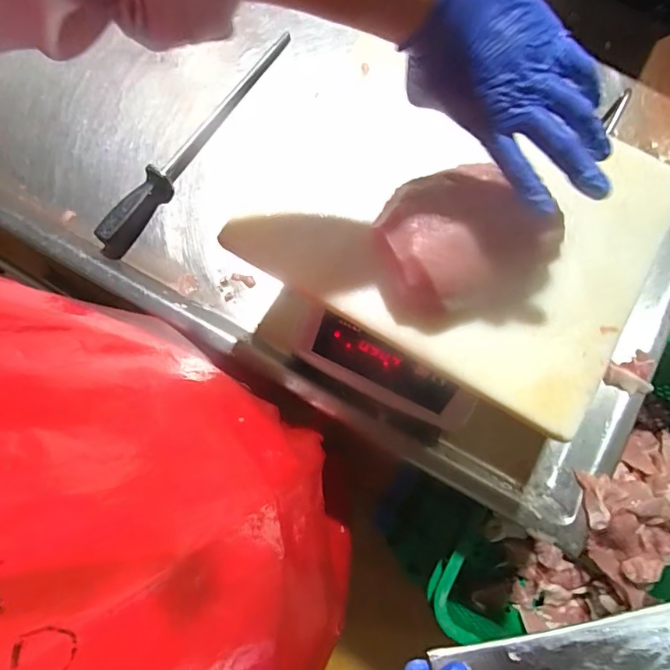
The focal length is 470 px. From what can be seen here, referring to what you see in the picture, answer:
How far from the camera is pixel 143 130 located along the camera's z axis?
677 millimetres

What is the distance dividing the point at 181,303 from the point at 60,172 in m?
0.277

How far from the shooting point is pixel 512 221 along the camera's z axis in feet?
1.269

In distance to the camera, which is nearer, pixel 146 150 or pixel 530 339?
pixel 530 339

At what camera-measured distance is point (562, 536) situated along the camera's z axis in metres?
0.533

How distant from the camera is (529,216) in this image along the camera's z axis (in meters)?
0.385

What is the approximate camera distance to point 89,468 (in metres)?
0.193

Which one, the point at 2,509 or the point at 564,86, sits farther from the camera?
the point at 564,86

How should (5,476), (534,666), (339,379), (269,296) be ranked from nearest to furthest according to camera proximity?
(5,476), (534,666), (339,379), (269,296)

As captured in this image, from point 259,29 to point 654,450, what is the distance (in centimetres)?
93.3

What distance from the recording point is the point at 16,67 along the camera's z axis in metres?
0.721

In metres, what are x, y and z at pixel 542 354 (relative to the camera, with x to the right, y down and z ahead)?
(0.184, 0.018, 0.416)

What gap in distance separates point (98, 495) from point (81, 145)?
2.130 ft

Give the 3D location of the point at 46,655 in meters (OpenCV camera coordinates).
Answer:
(-0.085, 0.095, 0.139)

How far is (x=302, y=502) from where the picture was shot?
0.336 metres

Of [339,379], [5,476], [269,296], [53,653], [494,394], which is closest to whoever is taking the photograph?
[53,653]

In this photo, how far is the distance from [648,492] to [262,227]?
731mm

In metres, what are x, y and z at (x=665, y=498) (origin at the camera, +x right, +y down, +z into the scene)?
(0.516, 0.255, 0.732)

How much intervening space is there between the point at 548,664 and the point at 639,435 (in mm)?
665

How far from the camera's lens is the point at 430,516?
0.807 meters

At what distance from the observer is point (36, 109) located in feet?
2.260

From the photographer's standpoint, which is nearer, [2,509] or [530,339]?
[2,509]

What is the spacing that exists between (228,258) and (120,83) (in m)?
0.329
